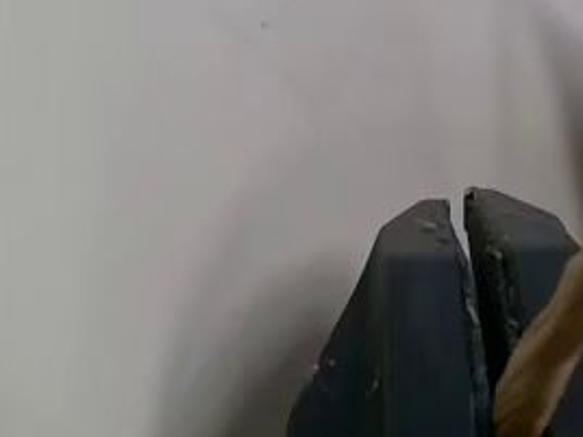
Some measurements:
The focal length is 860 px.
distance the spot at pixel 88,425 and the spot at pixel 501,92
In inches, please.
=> Just about 4.6 inches.
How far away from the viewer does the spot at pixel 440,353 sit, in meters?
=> It's roughly 0.066 meters from the lens.
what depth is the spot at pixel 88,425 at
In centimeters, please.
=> That's 8.2 centimeters.
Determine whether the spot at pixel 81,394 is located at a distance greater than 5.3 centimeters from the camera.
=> yes
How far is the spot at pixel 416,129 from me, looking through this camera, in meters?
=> Close to 0.140 meters.
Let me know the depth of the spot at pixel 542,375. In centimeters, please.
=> Close to 6.2 centimeters.
